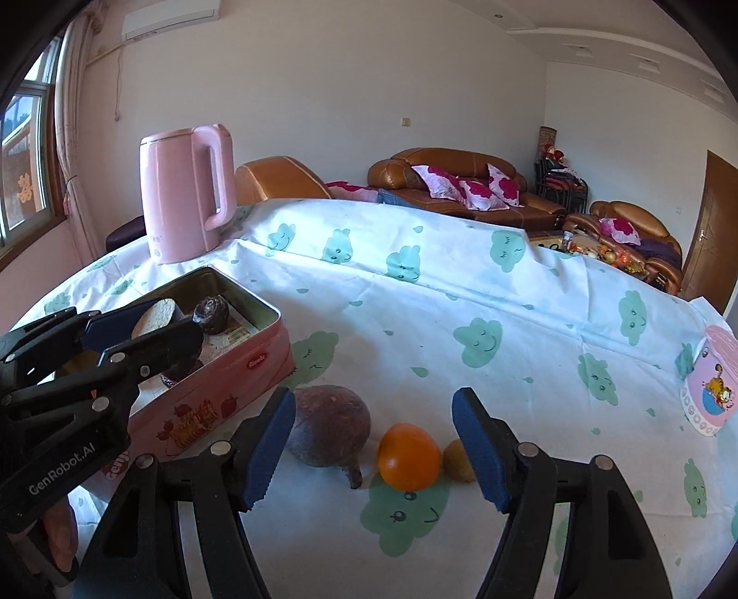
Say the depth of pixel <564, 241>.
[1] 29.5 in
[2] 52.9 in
[2] 52.9 in
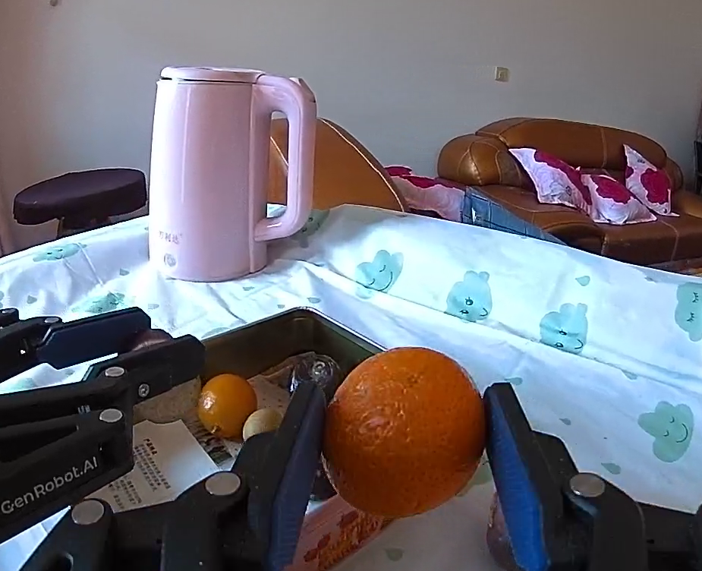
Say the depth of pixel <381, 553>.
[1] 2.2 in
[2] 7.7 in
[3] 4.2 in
[2] 7.7 in
